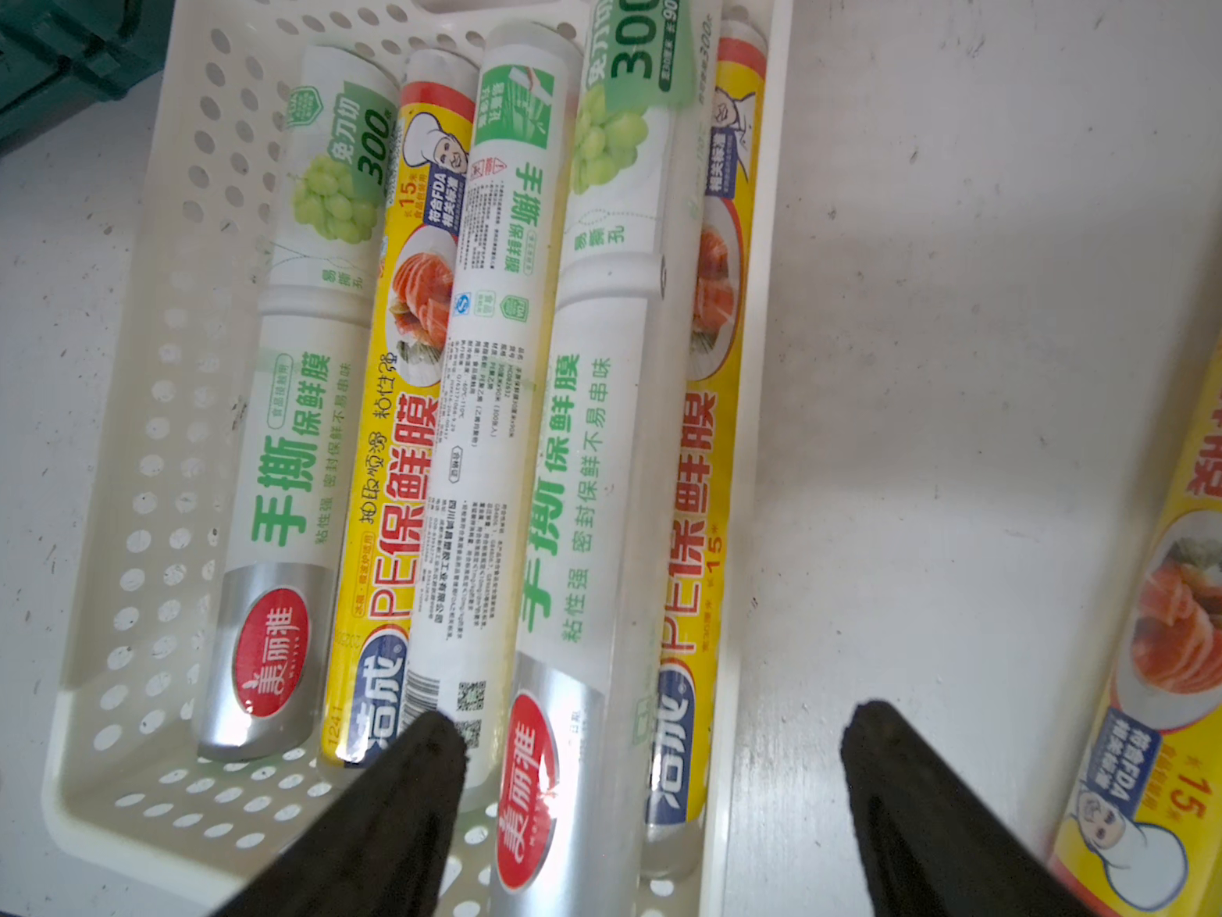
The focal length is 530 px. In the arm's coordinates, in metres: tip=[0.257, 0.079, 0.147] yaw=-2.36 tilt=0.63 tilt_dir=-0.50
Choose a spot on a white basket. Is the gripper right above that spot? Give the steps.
White basket: at (187, 822)
Going straight down, the gripper lands at: (695, 632)
Gap right in the picture ≈ -0.195 m
Gap up in the picture ≈ -0.071 m
Picture right, in the arm's axes = (cos(yaw), sin(yaw)) = (cos(-2.36), sin(-2.36)) = (-0.710, -0.704)
Picture up, in the arm's axes = (-sin(yaw), cos(yaw)) = (0.704, -0.710)
Move = gap right × picture right + gap up × picture up = -0.195 × (-0.710, -0.704) + (-0.071) × (0.704, -0.710) = (0.088, 0.188) m
Target = tip + move = (0.257, 0.079) + (0.088, 0.188) = (0.345, 0.267) m
Length of the move = √(0.088² + 0.188²) = 0.208 m
Lined up (within 0.02 m)? 0.208 ≥ 0.02, so no
